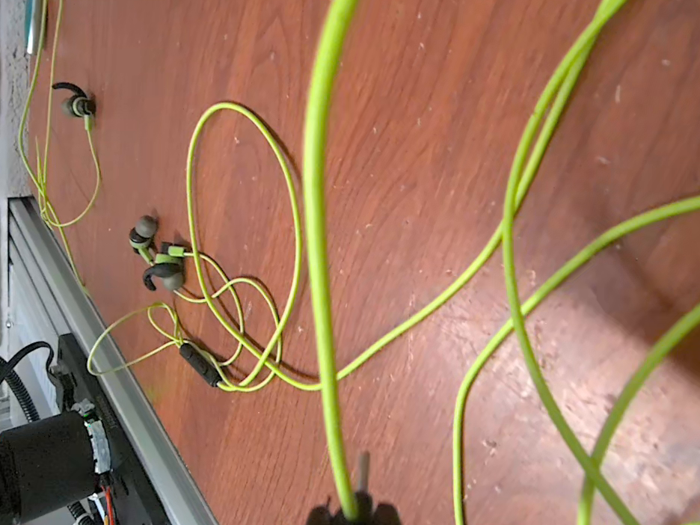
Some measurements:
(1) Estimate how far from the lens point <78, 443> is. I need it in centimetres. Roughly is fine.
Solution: About 36 centimeters
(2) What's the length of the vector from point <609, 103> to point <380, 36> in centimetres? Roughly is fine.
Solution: About 7 centimeters
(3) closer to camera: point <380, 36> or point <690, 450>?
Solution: Point <690, 450>
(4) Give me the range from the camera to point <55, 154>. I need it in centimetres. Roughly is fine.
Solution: About 41 centimeters
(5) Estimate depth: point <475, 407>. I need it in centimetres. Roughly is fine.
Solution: About 15 centimeters
